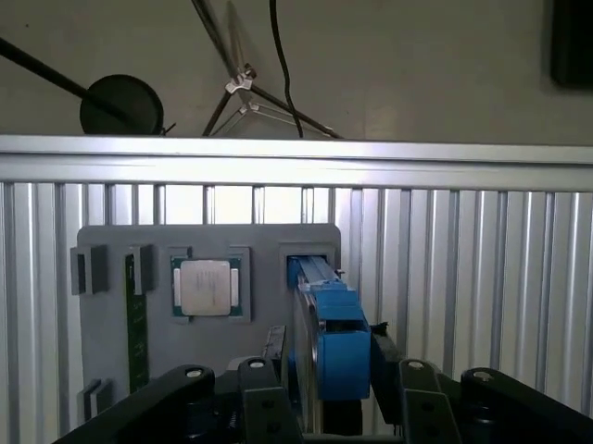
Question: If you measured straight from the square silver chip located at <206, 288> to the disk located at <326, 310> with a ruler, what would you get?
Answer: 15.3 cm

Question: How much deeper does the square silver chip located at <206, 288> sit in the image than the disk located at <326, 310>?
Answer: 12.9 cm

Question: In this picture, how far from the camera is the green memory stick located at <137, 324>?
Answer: 27.9 cm

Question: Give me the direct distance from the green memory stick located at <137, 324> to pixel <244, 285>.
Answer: 8.6 cm

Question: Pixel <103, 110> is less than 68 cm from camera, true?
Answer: no

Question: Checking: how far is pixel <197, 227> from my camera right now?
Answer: 29.3 cm

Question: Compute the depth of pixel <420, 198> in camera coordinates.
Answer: 30.9 cm

